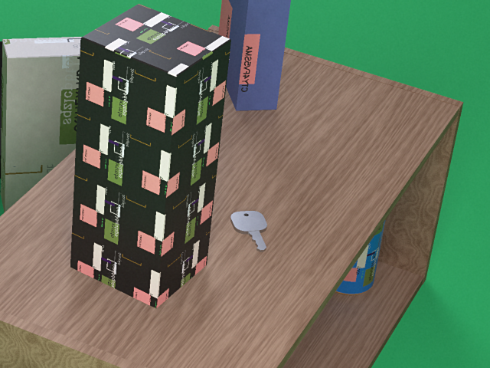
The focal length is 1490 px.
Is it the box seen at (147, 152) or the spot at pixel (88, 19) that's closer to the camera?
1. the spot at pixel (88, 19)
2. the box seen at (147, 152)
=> 2. the box seen at (147, 152)
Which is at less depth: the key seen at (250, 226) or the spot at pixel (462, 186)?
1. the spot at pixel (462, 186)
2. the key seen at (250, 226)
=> 2. the key seen at (250, 226)
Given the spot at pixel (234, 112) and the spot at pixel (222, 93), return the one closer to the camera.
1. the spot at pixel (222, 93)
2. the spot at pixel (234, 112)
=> 1. the spot at pixel (222, 93)
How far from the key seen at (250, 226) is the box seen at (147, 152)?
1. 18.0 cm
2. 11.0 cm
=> 1. 18.0 cm
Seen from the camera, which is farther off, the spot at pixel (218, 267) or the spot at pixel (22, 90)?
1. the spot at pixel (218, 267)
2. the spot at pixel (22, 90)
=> 2. the spot at pixel (22, 90)
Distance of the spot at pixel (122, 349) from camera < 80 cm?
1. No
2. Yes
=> 1. No
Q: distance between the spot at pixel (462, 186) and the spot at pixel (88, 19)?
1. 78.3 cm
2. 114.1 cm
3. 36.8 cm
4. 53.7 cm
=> 4. 53.7 cm
